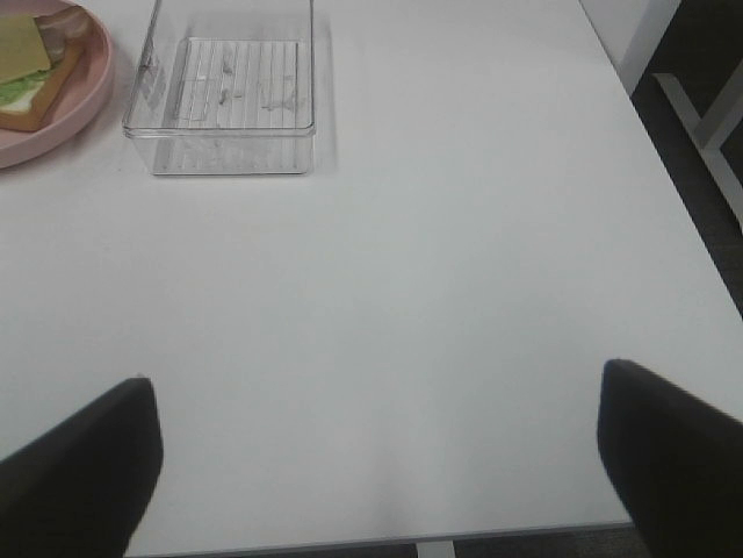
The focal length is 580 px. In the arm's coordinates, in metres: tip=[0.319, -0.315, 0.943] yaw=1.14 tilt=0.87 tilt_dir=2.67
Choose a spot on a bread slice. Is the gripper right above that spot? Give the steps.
Bread slice: at (21, 116)
Where the gripper would land: (339, 512)
Error right in the picture ≈ -0.243 m
Error up in the picture ≈ 0.273 m
Picture right, in the arm's axes = (cos(yaw), sin(yaw)) = (cos(1.14), sin(1.14)) = (0.418, 0.909)
Picture up, in the arm's axes = (-sin(yaw), cos(yaw)) = (-0.909, 0.418)
Move = error right × picture right + error up × picture up = -0.243 × (0.418, 0.909) + 0.273 × (-0.909, 0.418) = (-0.350, -0.107) m
New position = tip + move = (0.319, -0.315) + (-0.350, -0.107) = (-0.031, -0.422) m
Distance to move = √((-0.350)² + (-0.107)²) = 0.366 m
Lined up (within 0.02 m)? 0.366 ≥ 0.02, so no
